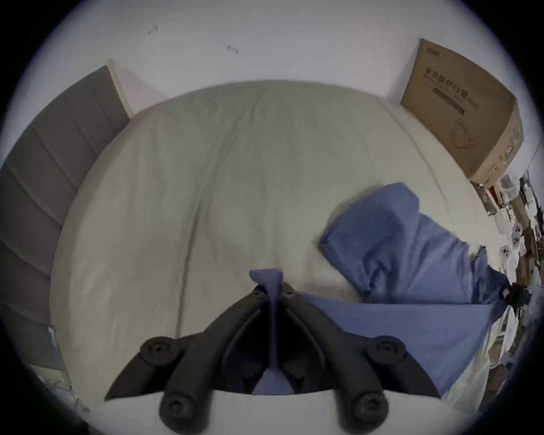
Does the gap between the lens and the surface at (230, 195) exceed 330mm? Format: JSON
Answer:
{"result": false}
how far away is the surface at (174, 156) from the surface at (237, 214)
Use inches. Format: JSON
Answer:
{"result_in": 8.1}
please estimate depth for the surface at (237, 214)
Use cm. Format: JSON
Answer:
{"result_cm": 20.8}
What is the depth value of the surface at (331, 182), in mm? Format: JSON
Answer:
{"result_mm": 234}
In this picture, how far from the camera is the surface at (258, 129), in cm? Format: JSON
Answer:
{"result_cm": 30.4}
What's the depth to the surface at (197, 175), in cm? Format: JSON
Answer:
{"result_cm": 24.4}
